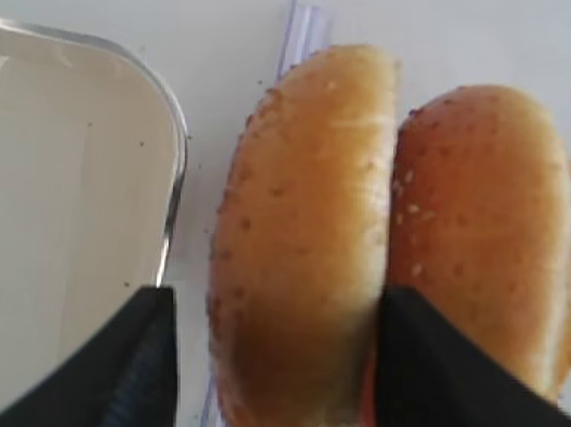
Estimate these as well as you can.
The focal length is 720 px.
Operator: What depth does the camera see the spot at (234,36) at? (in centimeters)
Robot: roughly 21.5 centimeters
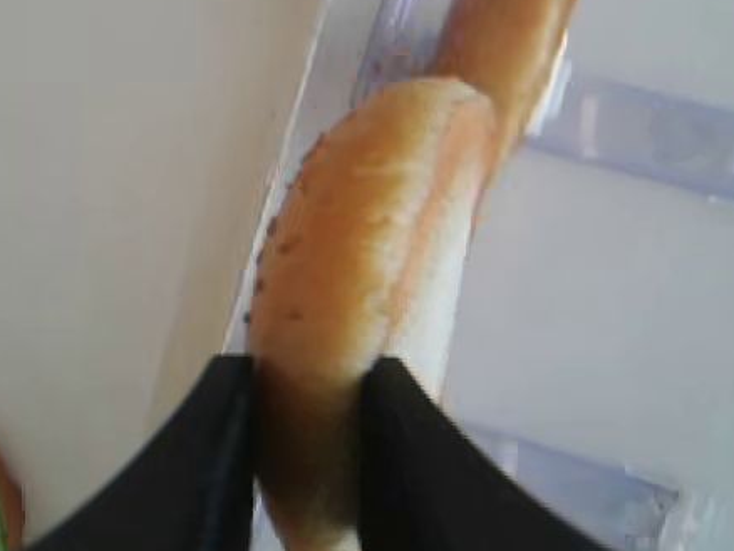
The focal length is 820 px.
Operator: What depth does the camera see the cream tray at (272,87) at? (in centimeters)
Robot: roughly 32.7 centimeters
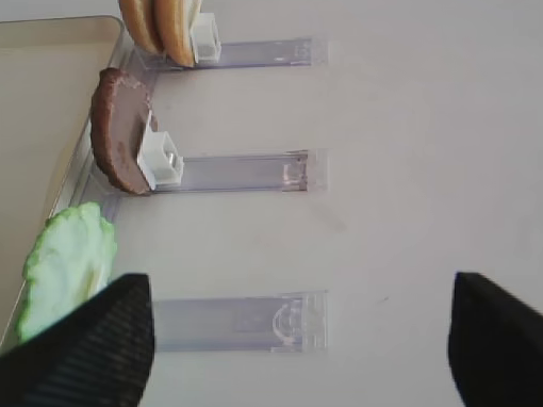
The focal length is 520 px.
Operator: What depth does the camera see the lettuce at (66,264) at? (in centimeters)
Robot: roughly 28.8 centimeters
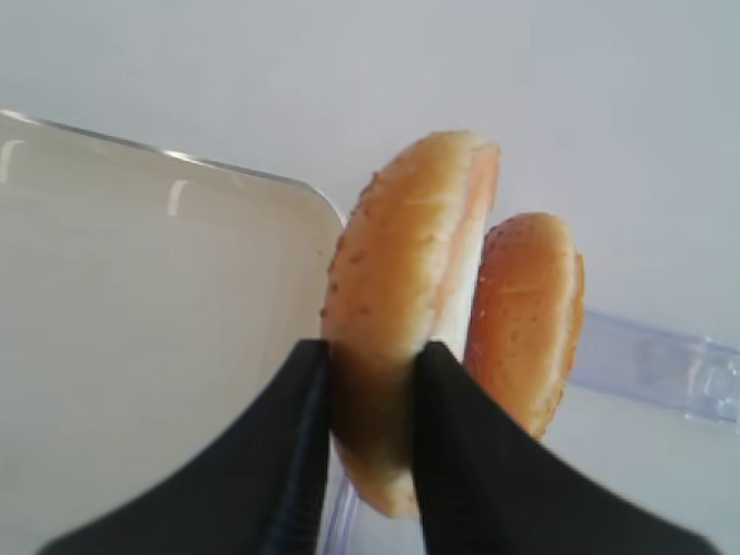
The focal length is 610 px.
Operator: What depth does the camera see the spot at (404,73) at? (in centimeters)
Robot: roughly 27.7 centimeters
